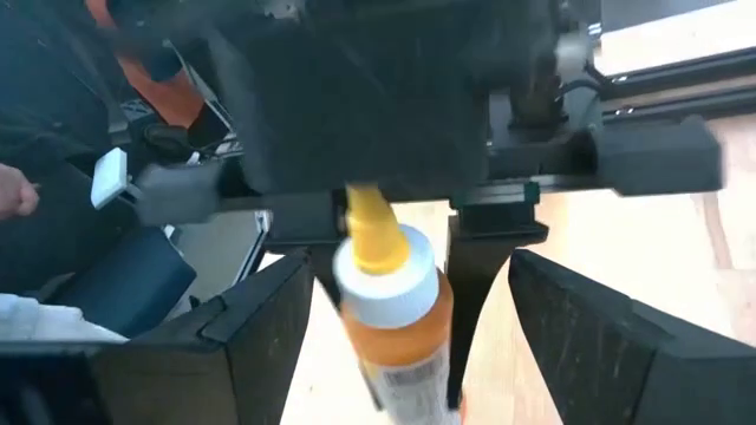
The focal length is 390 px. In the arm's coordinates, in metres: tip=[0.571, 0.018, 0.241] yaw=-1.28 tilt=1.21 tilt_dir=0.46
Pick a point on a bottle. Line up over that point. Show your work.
Bottle: at (397, 299)
Going straight down, the gripper lands at: (413, 277)
Offset right in the picture ≈ -0.002 m
Offset up in the picture ≈ -0.012 m
Picture right, in the arm's axes = (cos(yaw), sin(yaw)) = (cos(-1.28), sin(-1.28)) = (0.287, -0.958)
Picture up, in the arm's axes = (-sin(yaw), cos(yaw)) = (0.958, 0.287)
Move = offset right * picture right + offset up * picture up = -0.002 * (0.287, -0.958) + (-0.012) * (0.958, 0.287) = (-0.012, -0.002) m
Goal = tip + move = (0.571, 0.018) + (-0.012, -0.002) = (0.559, 0.016) m
Distance to move = sqrt((-0.012)^2 + (-0.002)^2) = 0.012 m
Lined up to begin with (within 0.02 m)? 0.012 < 0.02, so yes
